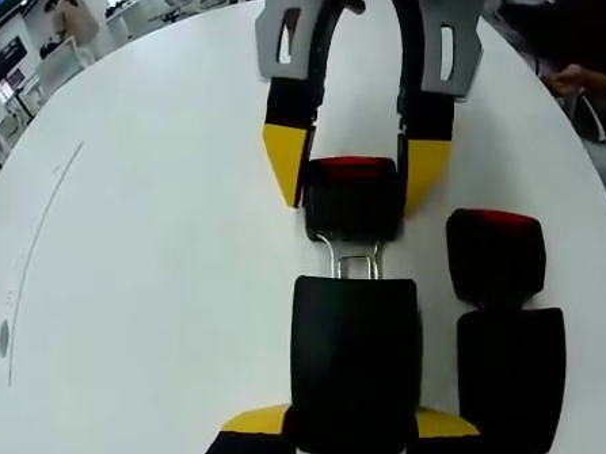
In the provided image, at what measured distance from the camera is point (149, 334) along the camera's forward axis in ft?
0.48

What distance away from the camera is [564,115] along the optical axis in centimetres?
20.0

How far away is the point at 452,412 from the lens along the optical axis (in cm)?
10.4

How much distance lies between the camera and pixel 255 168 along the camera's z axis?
0.19 meters

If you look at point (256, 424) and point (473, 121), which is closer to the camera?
point (256, 424)

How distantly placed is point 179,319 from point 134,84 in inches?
14.21

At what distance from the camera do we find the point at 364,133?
198mm

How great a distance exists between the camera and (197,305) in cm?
15.2

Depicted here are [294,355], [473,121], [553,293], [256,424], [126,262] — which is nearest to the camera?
[256,424]

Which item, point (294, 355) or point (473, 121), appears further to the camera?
point (473, 121)

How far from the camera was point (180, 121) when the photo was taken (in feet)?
0.80

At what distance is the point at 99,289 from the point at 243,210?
0.409 feet

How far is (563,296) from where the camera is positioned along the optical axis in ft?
0.39

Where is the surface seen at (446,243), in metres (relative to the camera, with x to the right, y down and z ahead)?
(0.079, 0.007, 0.144)

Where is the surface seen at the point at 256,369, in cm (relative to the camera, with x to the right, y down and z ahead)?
(-2.5, 7.0, 13.1)

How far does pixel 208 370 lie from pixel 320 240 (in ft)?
0.31

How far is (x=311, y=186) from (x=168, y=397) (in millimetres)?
143

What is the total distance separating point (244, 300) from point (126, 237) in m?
0.11

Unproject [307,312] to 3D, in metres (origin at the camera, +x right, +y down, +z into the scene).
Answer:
(0.001, 0.032, 0.106)

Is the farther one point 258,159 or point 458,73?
point 258,159

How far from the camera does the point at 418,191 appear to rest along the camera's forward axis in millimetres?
141

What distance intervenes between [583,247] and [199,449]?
0.925 feet

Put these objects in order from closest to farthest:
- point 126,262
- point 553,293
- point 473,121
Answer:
1. point 553,293
2. point 126,262
3. point 473,121
